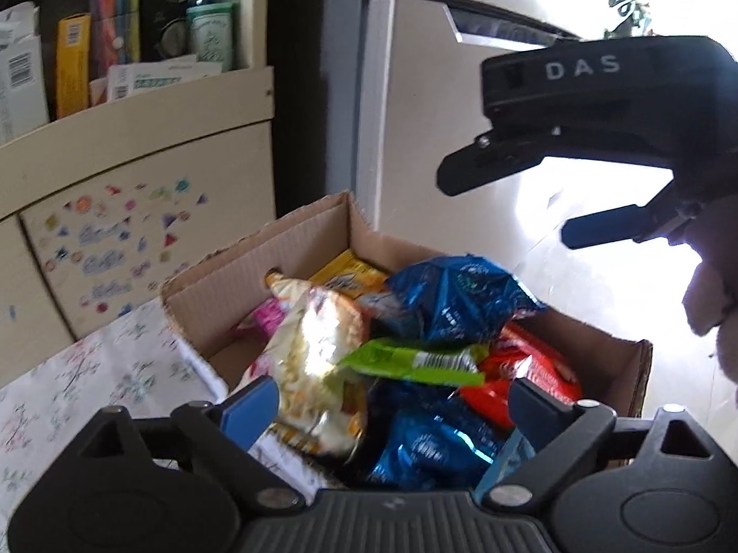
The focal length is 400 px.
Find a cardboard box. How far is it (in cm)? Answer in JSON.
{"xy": [217, 292], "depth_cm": 26.7}
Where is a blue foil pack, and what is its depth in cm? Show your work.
Position in the image: (461, 299)
Edge pixels: (442, 257), (492, 339)
Apparent size = √((492 − 442)² + (339 − 257)²) = 96 px
True size ≈ 6.0 cm
Distance = focal length × true size ÷ apparent size = 400 × 6.0 ÷ 96 = 25.0 cm
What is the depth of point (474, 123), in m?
0.450
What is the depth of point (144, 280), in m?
0.336
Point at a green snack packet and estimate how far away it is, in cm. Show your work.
Position in the image: (391, 359)
Edge pixels: (343, 357), (477, 366)
Apparent size = √((477 − 343)² + (366 − 357)²) = 134 px
True size ≈ 6.8 cm
Distance = focal length × true size ÷ apparent size = 400 × 6.8 ÷ 134 = 20.3 cm
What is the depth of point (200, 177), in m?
0.335
